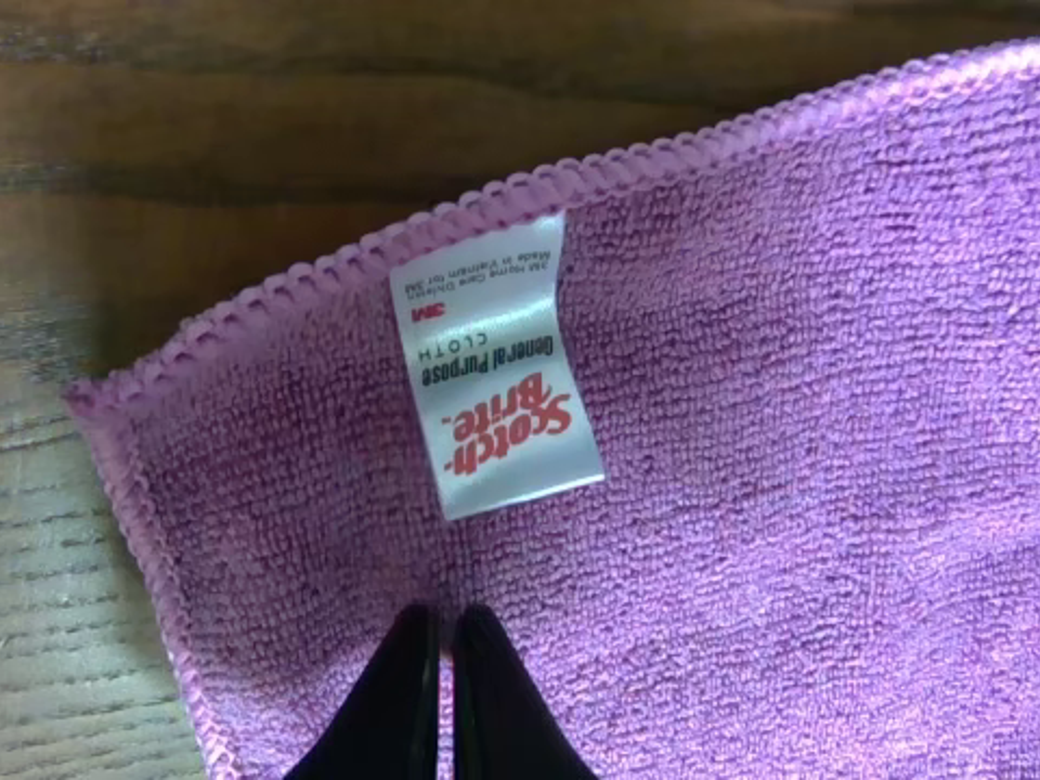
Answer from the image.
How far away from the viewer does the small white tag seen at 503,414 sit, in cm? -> Depth: 9.3 cm.
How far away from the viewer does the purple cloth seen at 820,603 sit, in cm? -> Depth: 11.1 cm.
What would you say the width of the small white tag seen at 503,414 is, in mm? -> It measures about 20 mm.
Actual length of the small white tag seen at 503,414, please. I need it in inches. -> Around 1.4 in, longest side.
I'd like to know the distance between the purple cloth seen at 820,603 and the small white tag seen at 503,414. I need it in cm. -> I get 6.3 cm.
